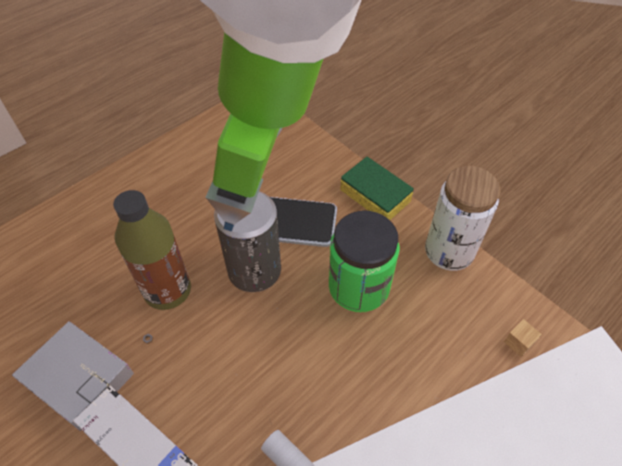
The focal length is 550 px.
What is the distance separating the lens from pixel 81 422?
536mm

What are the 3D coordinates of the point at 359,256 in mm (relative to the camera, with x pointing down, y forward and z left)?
(24, 566, -51)

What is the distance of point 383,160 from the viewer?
1.804 m

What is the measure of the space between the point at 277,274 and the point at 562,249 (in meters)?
1.223

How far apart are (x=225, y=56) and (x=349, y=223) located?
12.40 inches

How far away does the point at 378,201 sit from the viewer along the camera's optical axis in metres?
0.713

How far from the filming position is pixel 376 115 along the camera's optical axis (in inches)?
76.03

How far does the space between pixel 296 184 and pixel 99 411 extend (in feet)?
1.241

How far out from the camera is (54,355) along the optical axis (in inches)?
23.33

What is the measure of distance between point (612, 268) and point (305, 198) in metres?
1.206

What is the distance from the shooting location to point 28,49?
2.133 m

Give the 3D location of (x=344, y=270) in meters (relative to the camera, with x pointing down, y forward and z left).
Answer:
(0.040, 0.583, -0.036)

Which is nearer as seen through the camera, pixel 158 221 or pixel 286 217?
pixel 158 221

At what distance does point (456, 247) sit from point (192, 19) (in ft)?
6.409

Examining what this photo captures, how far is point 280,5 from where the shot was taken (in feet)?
0.717

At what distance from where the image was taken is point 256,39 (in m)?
0.260

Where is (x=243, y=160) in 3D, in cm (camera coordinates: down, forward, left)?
(-4.3, 32.4, 3.9)

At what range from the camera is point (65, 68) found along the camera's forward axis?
2068 millimetres

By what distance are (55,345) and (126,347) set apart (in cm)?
7.1
